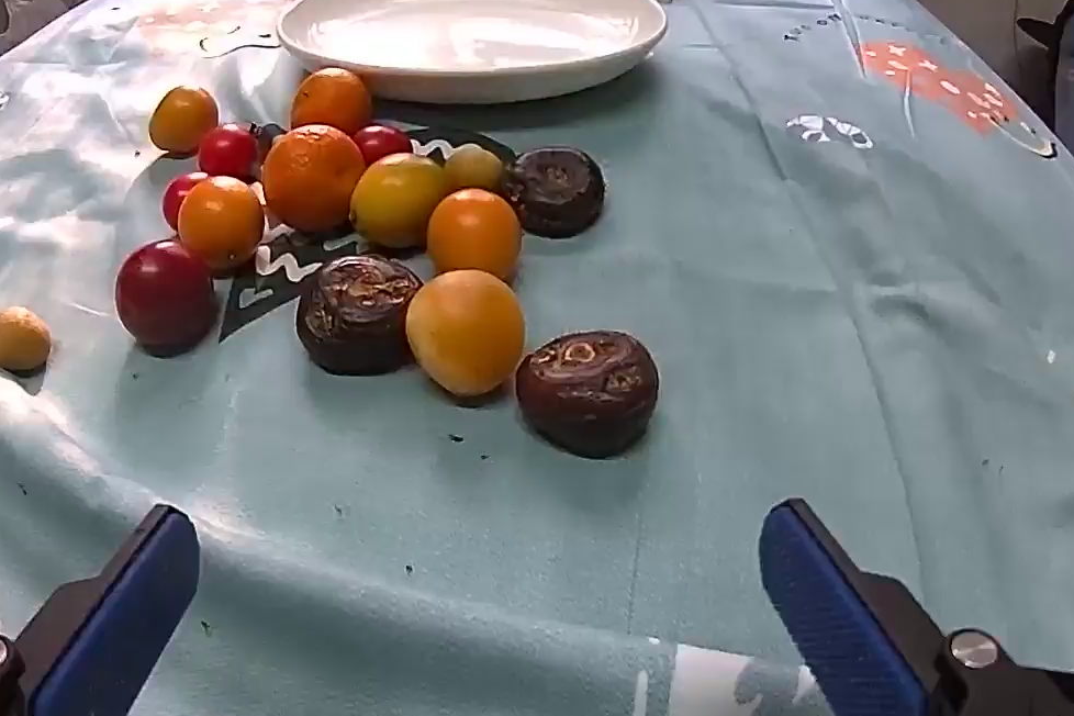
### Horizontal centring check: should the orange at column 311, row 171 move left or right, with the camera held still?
right

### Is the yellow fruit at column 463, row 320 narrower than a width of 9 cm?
yep

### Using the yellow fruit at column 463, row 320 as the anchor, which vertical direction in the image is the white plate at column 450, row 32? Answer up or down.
up

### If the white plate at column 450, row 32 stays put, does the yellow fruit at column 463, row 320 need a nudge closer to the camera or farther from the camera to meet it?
farther

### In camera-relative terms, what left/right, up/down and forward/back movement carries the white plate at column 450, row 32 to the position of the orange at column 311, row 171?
4.8 cm left; 14.4 cm down; 18.6 cm back

